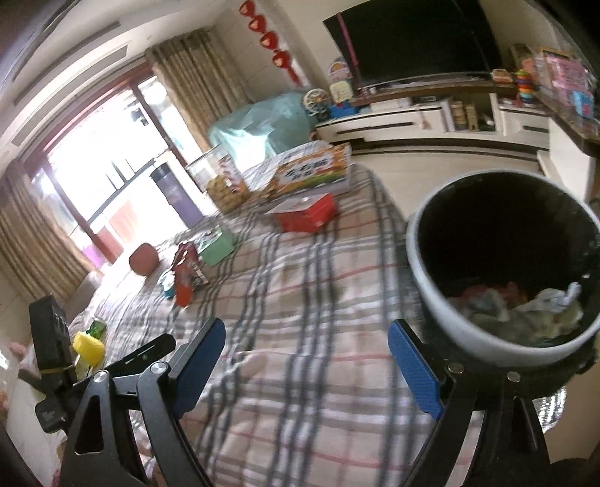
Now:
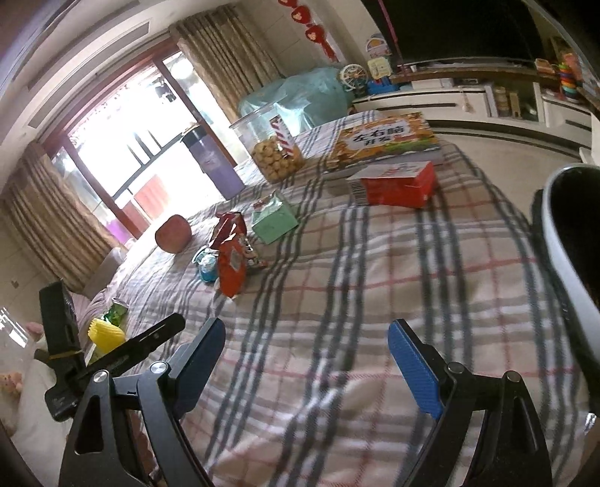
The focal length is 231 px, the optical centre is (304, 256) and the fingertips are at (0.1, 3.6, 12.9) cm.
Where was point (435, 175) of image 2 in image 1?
[336, 203]
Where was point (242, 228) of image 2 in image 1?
[194, 254]
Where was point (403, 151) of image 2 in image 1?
[316, 184]
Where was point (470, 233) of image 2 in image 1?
[343, 249]
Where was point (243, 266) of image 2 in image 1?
[191, 284]
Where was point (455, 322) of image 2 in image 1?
[325, 316]
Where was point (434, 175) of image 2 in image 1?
[334, 203]
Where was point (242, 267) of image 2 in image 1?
[190, 284]
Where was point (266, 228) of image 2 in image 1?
[209, 254]
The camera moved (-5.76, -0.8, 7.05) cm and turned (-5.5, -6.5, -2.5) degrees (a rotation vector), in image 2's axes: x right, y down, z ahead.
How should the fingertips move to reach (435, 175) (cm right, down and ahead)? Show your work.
Match in image 1: (336, 203)
Lens distortion: too large to triangulate
Estimated depth ≈ 20.2 cm
Right of the camera ≈ 13.7 cm
Down from the camera ≈ -8.5 cm
From the fingertips = (right, down, depth) − fingertips = (13.7, -8.5, 20.2) − (0.1, 3.6, 12.9) = (13.6, -12.1, 7.3) cm
Between the fingers? no
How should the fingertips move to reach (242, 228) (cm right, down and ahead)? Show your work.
Match in image 1: (194, 254)
Lens distortion: too large to triangulate
Estimated depth ≈ 30.7 cm
Right of the camera ≈ -8.5 cm
Down from the camera ≈ -3.9 cm
From the fingertips = (right, down, depth) − fingertips = (-8.5, -3.9, 30.7) − (0.1, 3.6, 12.9) = (-8.6, -7.5, 17.8) cm
Between the fingers? no
